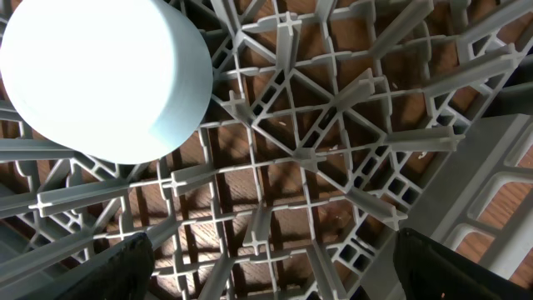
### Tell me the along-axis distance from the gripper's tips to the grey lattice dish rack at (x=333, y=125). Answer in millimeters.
140 mm more.

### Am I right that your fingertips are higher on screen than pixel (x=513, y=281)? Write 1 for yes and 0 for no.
1.

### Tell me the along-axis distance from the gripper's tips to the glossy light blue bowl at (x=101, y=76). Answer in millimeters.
74 mm more.

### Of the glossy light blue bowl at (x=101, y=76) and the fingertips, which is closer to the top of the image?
The glossy light blue bowl at (x=101, y=76) is nearer the top of the image than the fingertips.

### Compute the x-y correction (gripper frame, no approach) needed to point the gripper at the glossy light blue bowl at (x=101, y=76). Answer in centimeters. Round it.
You'd move 9 cm left and 4 cm up.

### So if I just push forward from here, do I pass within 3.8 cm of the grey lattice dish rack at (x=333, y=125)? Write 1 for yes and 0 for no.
0

